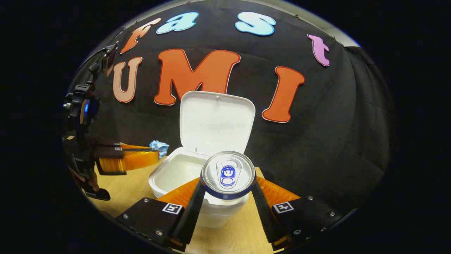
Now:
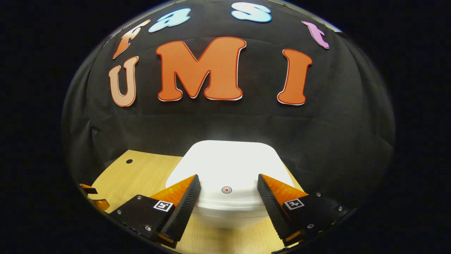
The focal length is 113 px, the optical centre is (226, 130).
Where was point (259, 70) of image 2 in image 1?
[249, 86]
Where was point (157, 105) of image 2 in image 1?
[152, 106]
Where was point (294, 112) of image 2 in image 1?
[277, 128]
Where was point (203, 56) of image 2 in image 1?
[198, 68]
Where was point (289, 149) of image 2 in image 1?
[269, 162]
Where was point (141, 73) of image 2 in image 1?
[143, 74]
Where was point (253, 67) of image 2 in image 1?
[243, 82]
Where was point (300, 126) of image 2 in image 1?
[283, 142]
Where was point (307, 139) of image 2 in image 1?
[289, 155]
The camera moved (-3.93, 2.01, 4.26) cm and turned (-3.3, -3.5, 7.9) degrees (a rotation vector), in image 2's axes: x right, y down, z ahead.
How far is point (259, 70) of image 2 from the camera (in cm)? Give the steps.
In image 1: (249, 86)
Lens distortion: too large to triangulate
Depth by eye ≈ 36.0 cm
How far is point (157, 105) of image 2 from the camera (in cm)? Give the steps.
In image 1: (152, 106)
Lens distortion: too large to triangulate
Depth by eye ≈ 43.5 cm
